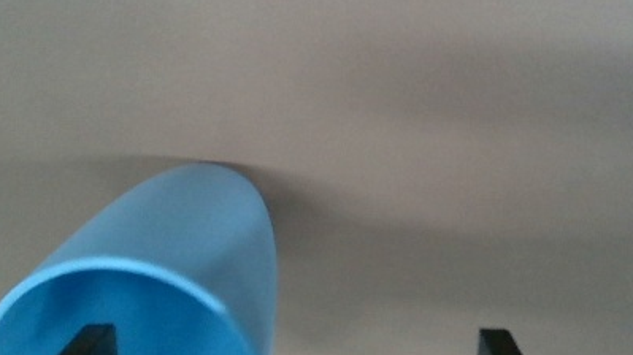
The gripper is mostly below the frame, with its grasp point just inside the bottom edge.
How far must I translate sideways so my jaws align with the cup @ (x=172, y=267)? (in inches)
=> left 1.3
